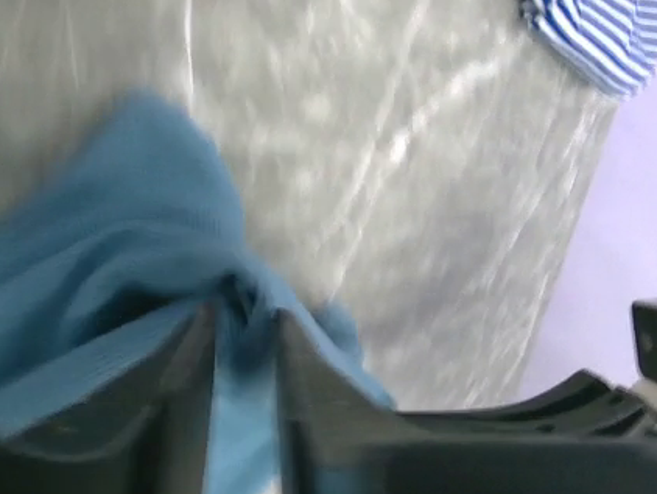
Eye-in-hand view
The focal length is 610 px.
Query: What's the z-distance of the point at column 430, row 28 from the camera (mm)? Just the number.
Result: 327
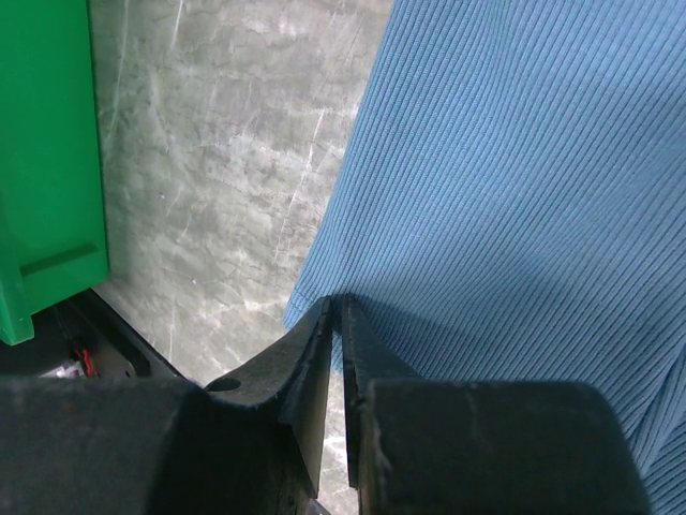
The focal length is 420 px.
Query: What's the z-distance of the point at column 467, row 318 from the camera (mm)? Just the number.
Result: 124
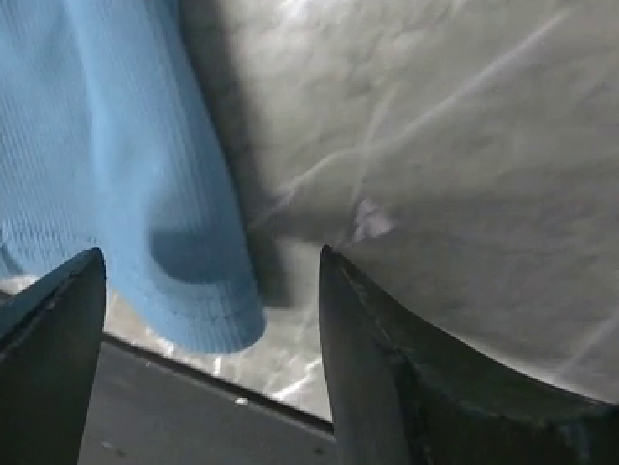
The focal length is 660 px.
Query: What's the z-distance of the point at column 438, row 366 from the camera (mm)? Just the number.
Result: 87
